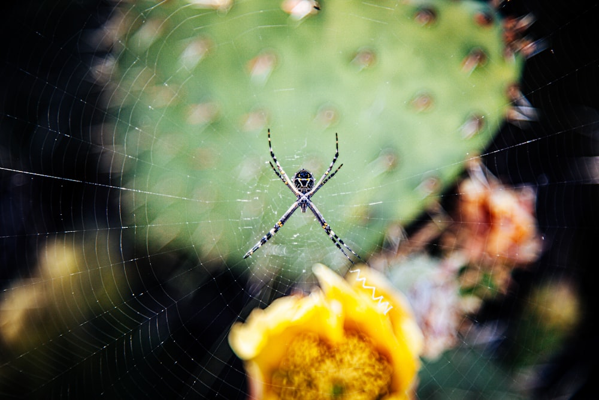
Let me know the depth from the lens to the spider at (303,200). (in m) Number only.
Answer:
0.143
